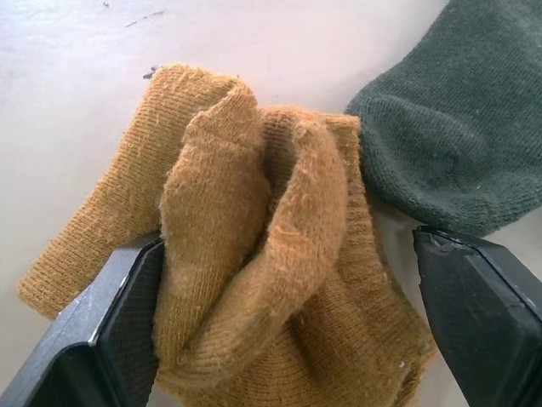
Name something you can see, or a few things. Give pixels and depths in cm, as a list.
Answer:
- mustard sock [271, 255]: 6.7 cm

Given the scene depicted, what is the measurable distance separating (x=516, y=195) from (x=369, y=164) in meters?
0.042

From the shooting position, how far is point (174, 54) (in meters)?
0.126

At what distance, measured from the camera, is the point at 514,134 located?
10.7 centimetres

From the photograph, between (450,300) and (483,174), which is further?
(483,174)

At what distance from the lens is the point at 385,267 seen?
94 millimetres

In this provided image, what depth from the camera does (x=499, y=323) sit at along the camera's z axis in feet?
0.206

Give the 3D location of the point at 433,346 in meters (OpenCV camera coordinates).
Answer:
(0.042, 0.037, 0.087)

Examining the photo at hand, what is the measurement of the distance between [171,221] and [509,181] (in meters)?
0.098

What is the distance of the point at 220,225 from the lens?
0.077 m

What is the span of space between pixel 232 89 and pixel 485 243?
0.235 feet

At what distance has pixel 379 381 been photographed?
0.084 m

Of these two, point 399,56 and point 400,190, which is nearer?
point 400,190

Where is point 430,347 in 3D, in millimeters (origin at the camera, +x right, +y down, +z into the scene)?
(41, 38, 87)

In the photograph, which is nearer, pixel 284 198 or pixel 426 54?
pixel 284 198

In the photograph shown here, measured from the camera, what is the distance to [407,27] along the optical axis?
139 millimetres

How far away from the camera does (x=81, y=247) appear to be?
87 mm

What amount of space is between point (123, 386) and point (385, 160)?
0.089 m
